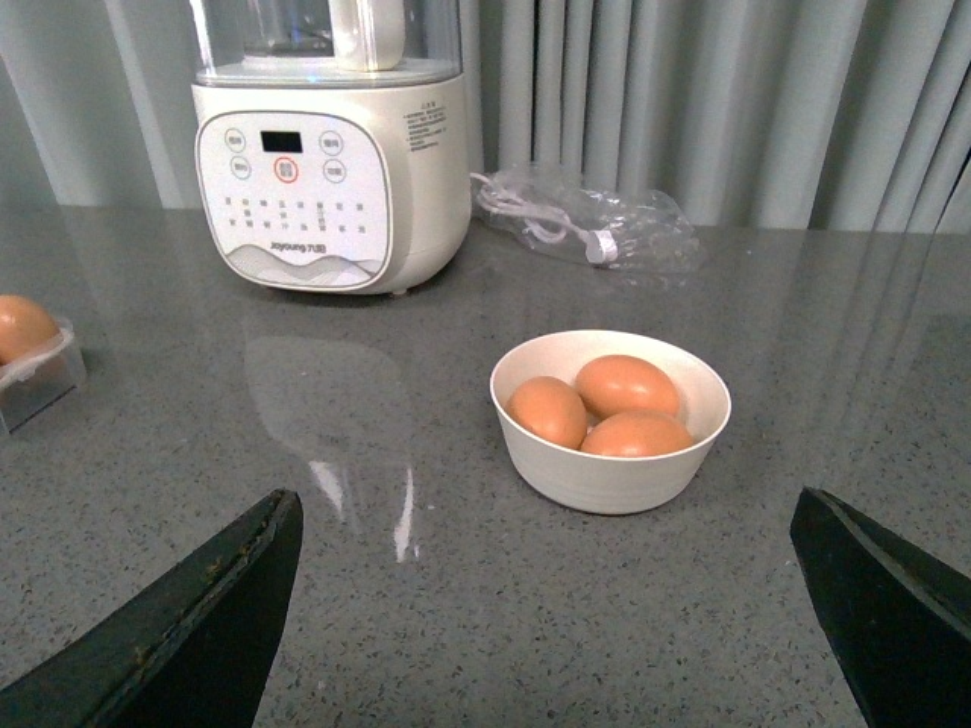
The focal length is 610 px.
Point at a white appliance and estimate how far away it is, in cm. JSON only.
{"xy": [331, 163], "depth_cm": 42.1}
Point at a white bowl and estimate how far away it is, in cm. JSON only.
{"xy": [595, 484], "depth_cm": 27.1}
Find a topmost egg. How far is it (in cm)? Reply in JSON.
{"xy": [615, 382], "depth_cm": 32.4}
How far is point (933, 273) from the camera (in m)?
0.565
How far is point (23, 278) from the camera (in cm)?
55.2
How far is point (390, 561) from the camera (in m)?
0.268
